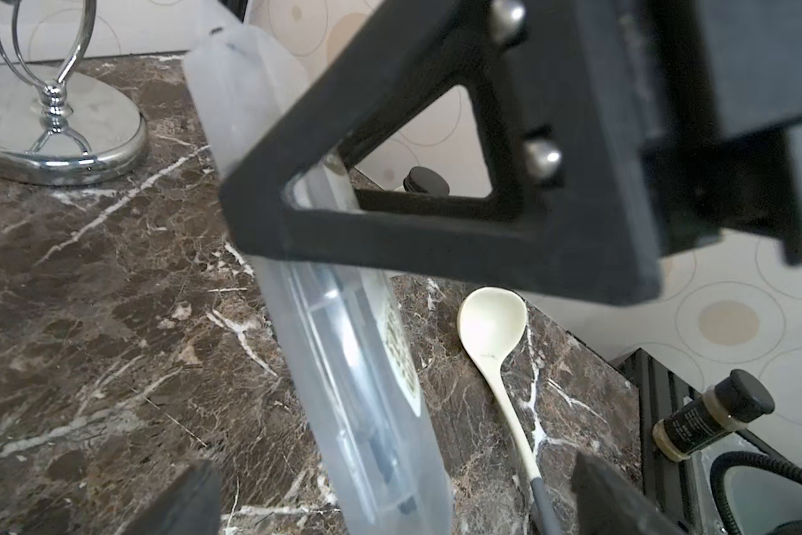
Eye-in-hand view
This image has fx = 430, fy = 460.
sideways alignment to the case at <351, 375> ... 1.0 cm left
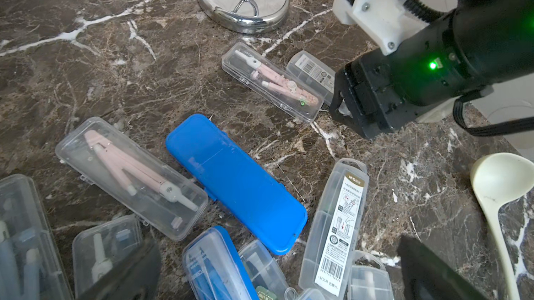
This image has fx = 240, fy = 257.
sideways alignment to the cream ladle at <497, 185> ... 29.0 cm right
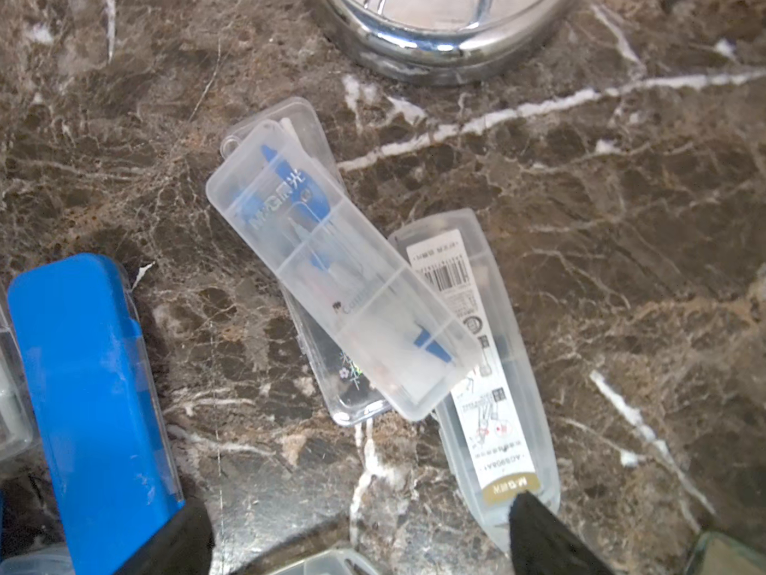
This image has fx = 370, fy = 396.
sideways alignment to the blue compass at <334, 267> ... 1.0 cm left
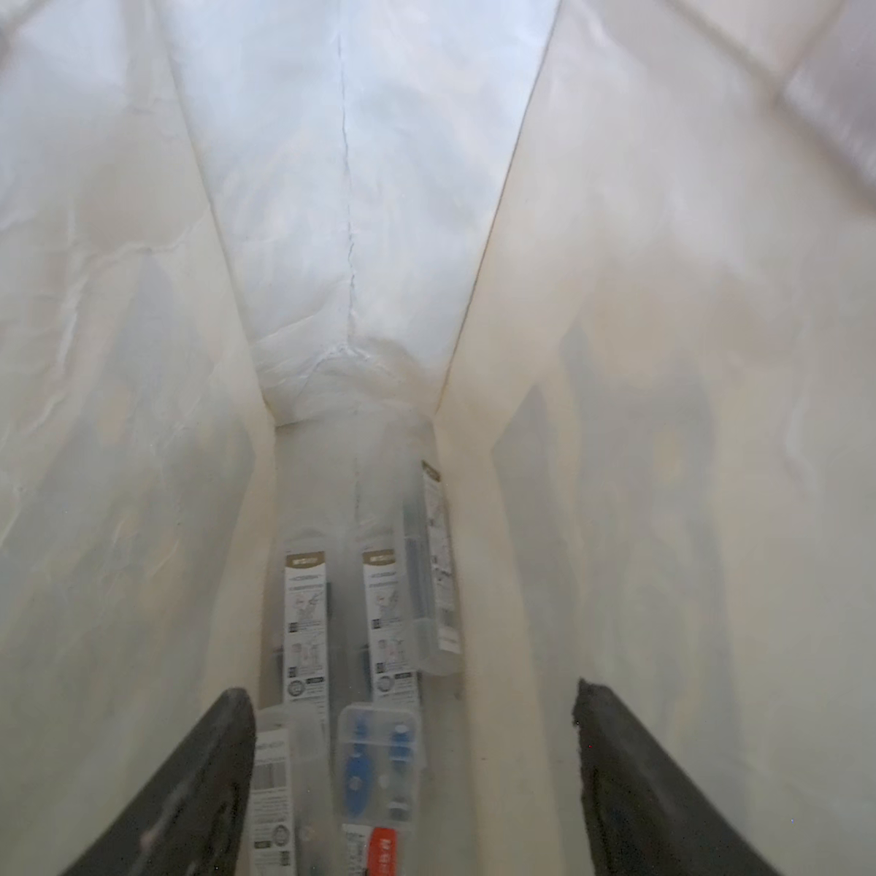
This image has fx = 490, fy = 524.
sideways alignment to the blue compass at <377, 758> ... 1.7 cm left
